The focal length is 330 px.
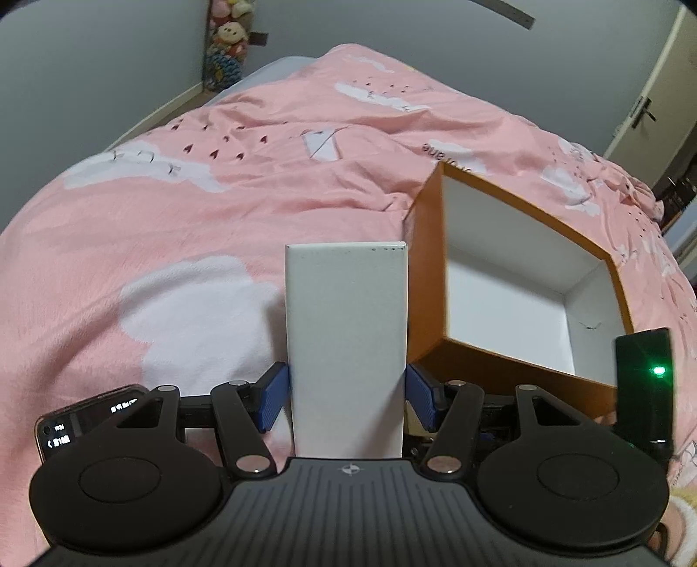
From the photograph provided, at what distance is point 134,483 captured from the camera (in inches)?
1.77

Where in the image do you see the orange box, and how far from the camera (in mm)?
[514,279], 414 mm

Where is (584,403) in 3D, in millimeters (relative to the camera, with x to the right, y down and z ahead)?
(234, 114, 245)

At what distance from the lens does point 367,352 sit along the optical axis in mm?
137

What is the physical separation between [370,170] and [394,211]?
6.0cm

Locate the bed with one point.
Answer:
[174,227]

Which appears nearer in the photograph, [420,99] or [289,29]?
[420,99]

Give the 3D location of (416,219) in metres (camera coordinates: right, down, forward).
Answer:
(0.068, -0.071, 0.320)

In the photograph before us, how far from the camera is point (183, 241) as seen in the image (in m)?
0.184

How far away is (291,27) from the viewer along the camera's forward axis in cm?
142.3

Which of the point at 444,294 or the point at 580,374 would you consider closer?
the point at 444,294

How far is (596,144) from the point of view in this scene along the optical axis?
4.877 feet

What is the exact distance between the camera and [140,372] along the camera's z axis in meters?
0.124

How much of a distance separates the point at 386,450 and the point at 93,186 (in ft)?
0.911

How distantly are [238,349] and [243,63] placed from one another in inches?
81.02

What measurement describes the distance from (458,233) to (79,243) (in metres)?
0.387

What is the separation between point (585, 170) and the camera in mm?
805

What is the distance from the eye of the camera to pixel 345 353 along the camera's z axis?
0.448ft

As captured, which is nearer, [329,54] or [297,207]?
[297,207]
